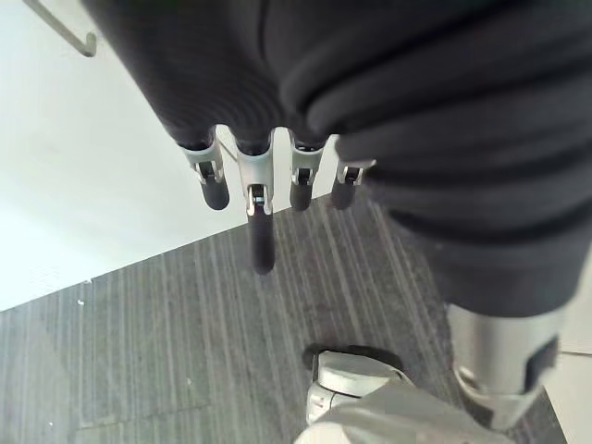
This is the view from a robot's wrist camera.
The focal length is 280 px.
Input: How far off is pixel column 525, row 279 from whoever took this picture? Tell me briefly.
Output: About 68 mm.
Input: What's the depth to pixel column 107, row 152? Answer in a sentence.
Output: I'd estimate 419 mm.
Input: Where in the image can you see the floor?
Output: column 139, row 351
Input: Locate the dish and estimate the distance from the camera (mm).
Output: I can't see the dish here.
